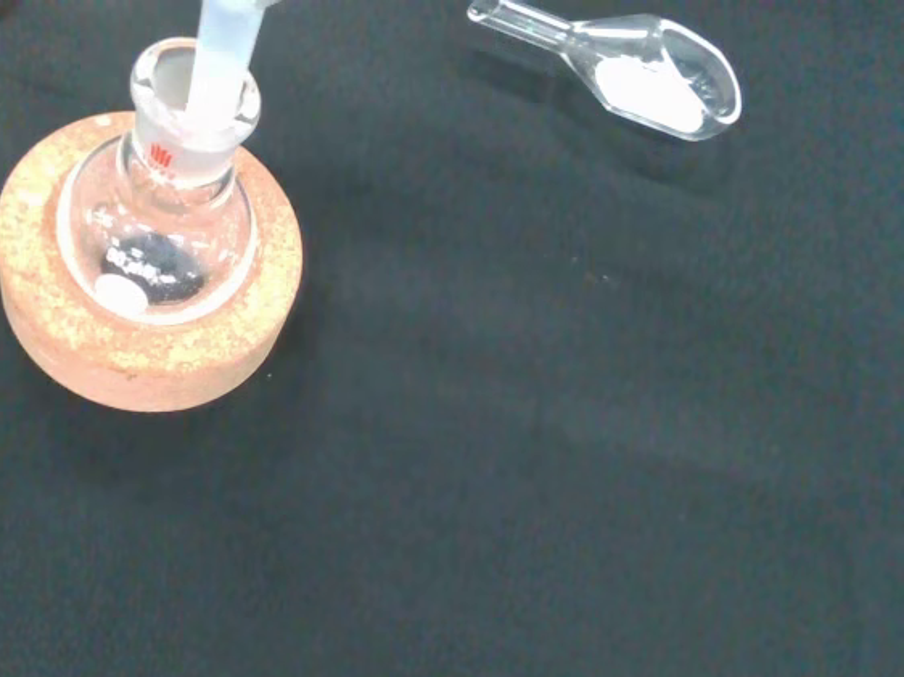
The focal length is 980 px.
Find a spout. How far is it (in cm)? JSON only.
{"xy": [530, 24], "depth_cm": 35.5}
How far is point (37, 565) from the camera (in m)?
0.251
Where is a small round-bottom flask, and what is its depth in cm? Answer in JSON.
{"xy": [155, 216], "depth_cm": 24.0}
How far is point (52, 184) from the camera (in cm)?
25.5
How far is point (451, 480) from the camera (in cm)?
29.6
